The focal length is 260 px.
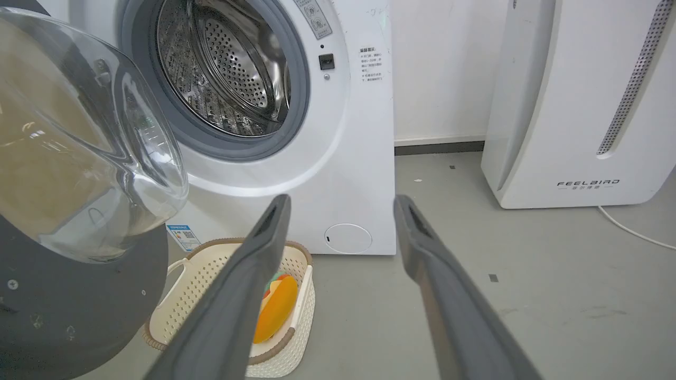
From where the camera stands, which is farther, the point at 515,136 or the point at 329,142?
the point at 515,136

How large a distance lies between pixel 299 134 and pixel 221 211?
28.6 centimetres

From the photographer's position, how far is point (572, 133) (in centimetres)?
53.8

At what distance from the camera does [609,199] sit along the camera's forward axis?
24.95 inches

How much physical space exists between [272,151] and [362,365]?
0.439 metres

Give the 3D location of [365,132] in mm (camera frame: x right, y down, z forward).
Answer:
(48, -92, 436)

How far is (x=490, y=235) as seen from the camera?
0.666 m

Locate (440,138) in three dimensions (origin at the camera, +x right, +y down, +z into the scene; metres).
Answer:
(0.381, -0.179, 0.946)

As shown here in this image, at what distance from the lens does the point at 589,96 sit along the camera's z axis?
485 millimetres

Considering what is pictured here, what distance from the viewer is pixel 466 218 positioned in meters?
0.727

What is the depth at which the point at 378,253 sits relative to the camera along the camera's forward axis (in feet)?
2.055

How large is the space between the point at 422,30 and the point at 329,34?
0.513 m

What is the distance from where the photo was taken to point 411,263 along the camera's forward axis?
90 millimetres

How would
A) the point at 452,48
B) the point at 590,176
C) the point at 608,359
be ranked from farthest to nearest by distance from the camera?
the point at 452,48 > the point at 590,176 > the point at 608,359

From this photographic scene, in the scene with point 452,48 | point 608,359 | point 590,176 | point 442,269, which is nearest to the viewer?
point 442,269

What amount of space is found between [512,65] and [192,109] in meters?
0.720

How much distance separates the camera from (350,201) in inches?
21.06

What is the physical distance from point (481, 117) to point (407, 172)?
0.306m

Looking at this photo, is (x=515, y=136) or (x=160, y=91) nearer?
(x=160, y=91)

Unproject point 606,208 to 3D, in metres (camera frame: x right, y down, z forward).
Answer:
(0.717, 0.057, 0.658)

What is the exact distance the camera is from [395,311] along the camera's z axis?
55.0cm

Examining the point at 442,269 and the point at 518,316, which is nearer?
the point at 442,269

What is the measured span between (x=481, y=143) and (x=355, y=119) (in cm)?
71.9
